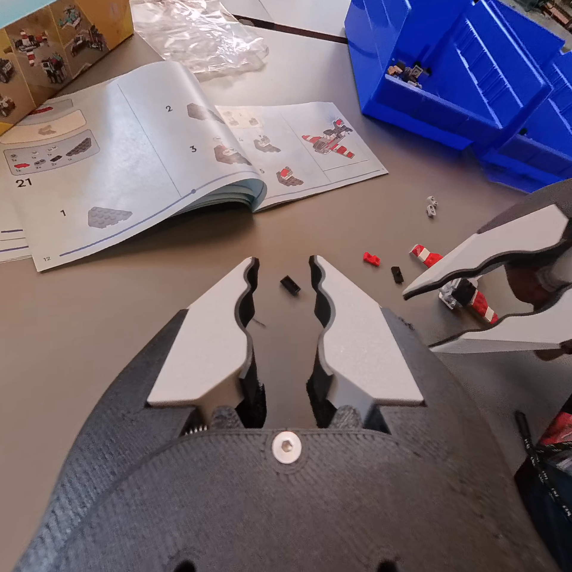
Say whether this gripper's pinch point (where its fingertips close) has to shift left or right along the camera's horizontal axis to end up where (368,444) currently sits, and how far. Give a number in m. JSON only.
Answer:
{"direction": "right", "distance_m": 0.017}

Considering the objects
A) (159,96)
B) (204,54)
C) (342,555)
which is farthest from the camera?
(204,54)

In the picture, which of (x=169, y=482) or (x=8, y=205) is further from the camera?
(x=8, y=205)

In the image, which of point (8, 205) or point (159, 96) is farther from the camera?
point (159, 96)

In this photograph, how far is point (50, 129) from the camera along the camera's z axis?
0.179 m

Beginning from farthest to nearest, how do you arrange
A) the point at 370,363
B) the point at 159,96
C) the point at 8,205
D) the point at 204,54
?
the point at 204,54
the point at 159,96
the point at 8,205
the point at 370,363

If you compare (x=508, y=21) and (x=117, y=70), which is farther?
(x=508, y=21)

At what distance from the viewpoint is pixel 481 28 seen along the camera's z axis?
15.22 inches

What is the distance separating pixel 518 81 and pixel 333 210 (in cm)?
34.6

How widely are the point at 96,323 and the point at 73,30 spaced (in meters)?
0.236

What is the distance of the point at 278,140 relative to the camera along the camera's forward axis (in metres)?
0.256

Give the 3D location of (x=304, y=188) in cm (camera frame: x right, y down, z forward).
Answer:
(1.8, -9.7, 24.0)

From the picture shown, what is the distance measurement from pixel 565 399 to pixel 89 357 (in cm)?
40.9

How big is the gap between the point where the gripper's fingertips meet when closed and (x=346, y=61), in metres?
0.426

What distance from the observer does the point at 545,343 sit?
0.138m

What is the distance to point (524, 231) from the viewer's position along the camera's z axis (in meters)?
0.154

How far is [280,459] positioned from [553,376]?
0.344m

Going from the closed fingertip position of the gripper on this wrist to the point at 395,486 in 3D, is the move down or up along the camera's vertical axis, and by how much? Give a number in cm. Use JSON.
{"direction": "down", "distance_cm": 5.4}

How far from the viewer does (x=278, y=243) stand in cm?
20.6

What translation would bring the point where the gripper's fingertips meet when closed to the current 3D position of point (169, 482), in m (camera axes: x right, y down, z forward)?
(-0.022, 0.053, -0.107)

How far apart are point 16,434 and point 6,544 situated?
4.2 centimetres

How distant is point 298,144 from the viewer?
10.43 inches

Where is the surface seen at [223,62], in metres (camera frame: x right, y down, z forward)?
(-0.073, -0.258, 0.278)

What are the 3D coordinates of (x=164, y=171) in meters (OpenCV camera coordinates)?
(-0.085, -0.079, 0.166)

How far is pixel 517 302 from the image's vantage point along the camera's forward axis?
277 mm

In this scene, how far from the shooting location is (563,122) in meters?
0.438

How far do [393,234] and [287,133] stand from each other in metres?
0.162
